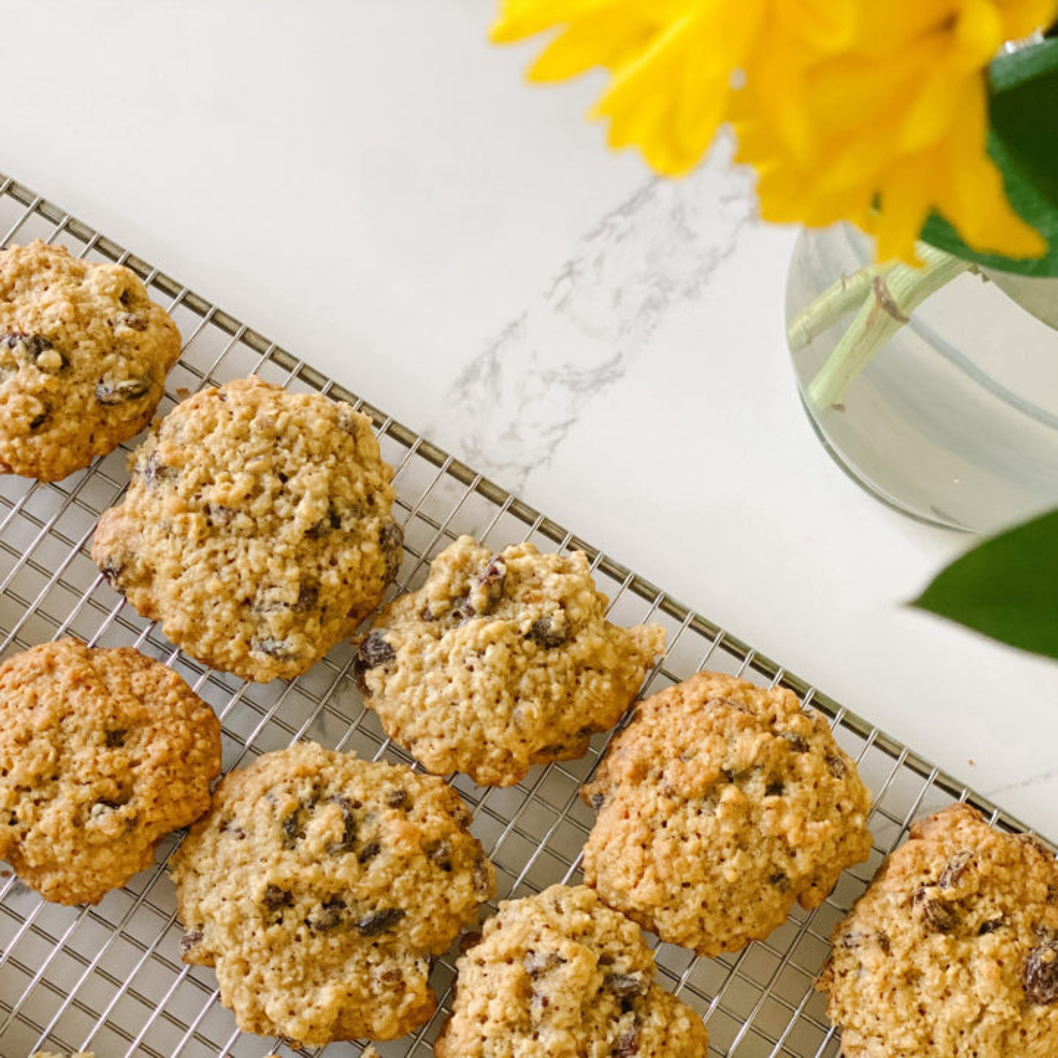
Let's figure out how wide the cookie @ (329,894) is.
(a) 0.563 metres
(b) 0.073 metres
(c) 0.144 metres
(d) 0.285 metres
(b)
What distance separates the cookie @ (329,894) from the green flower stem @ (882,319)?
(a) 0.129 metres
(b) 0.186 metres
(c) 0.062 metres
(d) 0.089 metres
(b)
